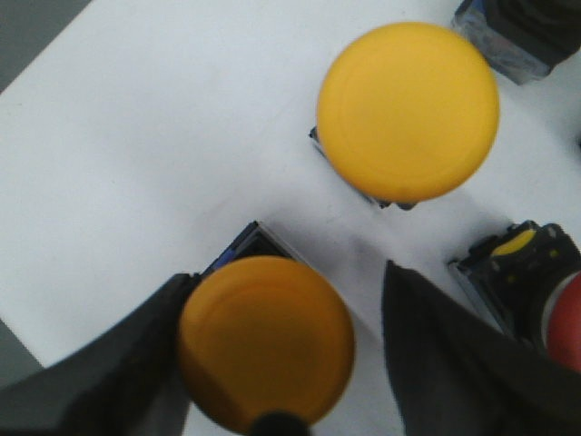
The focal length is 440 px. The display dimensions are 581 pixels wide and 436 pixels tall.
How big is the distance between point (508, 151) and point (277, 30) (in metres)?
0.097

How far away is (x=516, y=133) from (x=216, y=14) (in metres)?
0.121

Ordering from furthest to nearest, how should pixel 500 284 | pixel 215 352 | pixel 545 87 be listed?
1. pixel 545 87
2. pixel 500 284
3. pixel 215 352

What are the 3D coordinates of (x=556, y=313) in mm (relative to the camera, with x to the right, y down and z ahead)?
(55, 24, 93)

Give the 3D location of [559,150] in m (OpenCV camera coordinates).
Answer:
(0.098, -0.017, 0.163)

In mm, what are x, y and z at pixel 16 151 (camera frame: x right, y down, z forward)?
(-108, -18, 177)

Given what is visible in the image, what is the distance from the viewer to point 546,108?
16.4 cm

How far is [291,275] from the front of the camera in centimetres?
9.4

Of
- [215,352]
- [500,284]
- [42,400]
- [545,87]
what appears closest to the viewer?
[42,400]

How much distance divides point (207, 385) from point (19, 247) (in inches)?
4.97

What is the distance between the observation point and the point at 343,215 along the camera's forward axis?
168 mm

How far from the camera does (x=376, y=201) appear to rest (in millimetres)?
146

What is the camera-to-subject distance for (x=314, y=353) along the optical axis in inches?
3.55

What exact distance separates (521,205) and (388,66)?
100mm

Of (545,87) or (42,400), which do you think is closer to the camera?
(42,400)

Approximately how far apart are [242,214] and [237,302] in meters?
0.081

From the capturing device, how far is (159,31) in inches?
6.83

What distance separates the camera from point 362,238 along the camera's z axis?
16.8 centimetres

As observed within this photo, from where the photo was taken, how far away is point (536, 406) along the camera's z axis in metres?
0.062

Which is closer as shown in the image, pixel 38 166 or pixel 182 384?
pixel 182 384

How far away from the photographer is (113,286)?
0.572 feet

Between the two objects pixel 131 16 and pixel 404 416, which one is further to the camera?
pixel 131 16

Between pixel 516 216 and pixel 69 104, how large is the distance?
0.575 ft
